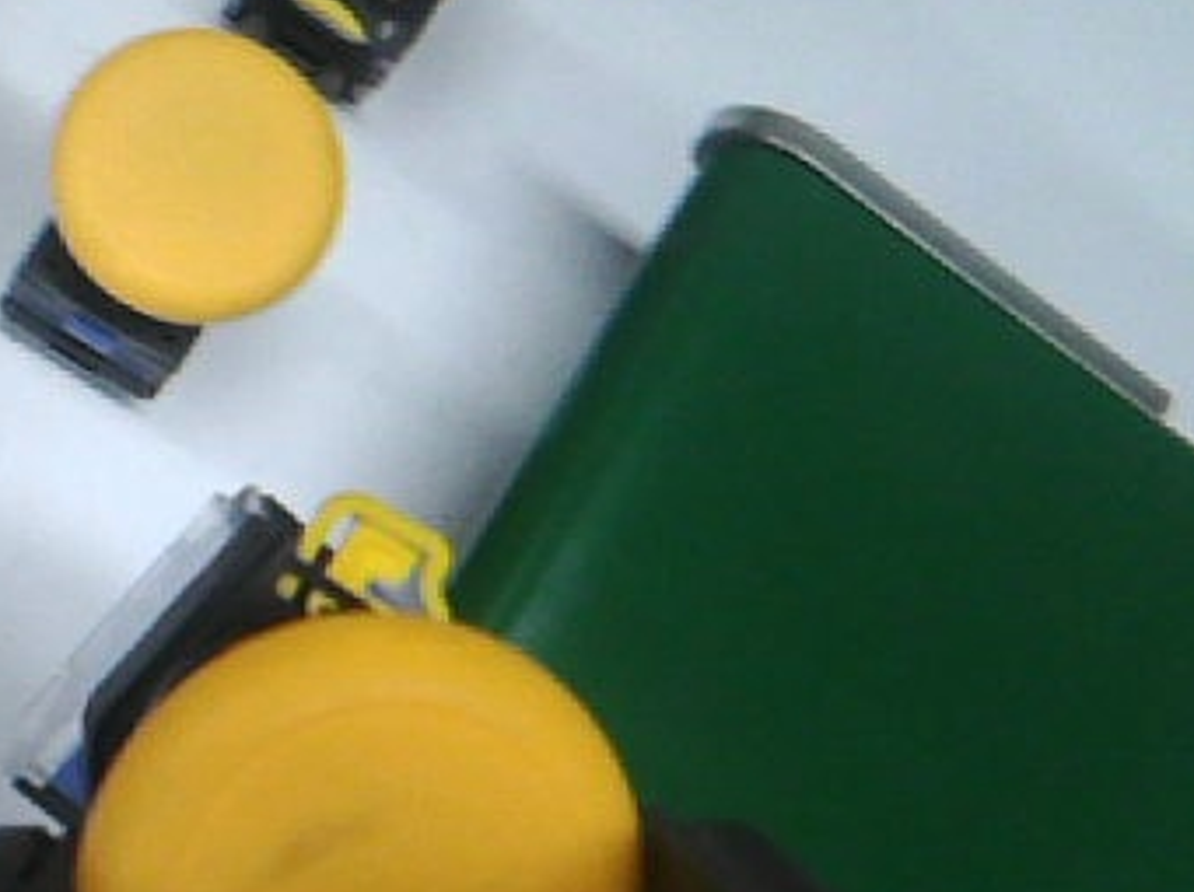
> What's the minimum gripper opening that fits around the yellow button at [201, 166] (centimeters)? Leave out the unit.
3.7
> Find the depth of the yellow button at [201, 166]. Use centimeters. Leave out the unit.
21.7
